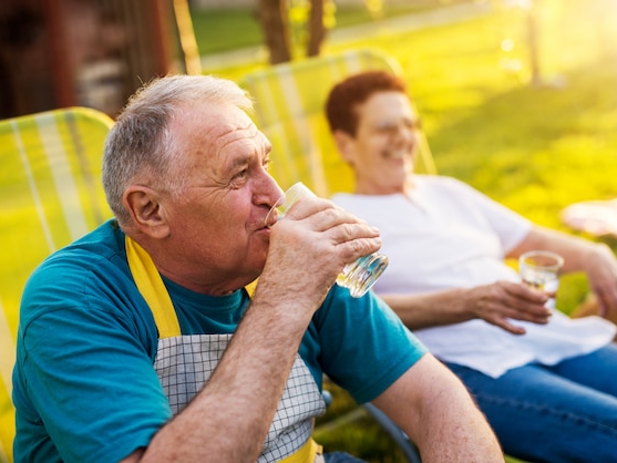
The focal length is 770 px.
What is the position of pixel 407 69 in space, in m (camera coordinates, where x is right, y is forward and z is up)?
(0.80, 6.24, 1.32)

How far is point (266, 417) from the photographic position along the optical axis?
160 centimetres

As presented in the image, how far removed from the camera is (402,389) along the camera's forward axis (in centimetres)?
214

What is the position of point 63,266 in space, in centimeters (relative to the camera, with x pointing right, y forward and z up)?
(-57, 180, -8)

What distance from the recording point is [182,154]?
1.87m

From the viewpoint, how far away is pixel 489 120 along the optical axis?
890 centimetres

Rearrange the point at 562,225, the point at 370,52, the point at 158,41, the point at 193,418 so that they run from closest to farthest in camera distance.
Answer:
1. the point at 193,418
2. the point at 370,52
3. the point at 562,225
4. the point at 158,41

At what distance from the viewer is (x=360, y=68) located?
4.13 m

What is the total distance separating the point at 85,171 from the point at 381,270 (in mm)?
1454

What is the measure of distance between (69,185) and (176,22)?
12.0 feet

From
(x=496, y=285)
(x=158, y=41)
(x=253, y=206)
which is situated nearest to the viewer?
(x=253, y=206)

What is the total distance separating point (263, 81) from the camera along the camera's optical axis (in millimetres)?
3796

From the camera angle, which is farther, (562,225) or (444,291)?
(562,225)

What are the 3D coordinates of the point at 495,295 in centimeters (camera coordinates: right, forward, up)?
(64, 260, -22)

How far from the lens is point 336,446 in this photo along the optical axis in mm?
3528

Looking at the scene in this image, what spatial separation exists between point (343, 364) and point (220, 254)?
53 centimetres

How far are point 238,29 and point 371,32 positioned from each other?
169 inches

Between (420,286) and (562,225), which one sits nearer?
(420,286)

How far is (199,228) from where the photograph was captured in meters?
1.92

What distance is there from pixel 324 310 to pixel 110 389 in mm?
747

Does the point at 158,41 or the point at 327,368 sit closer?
the point at 327,368

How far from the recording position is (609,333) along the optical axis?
3.00 meters

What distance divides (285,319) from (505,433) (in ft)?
4.20
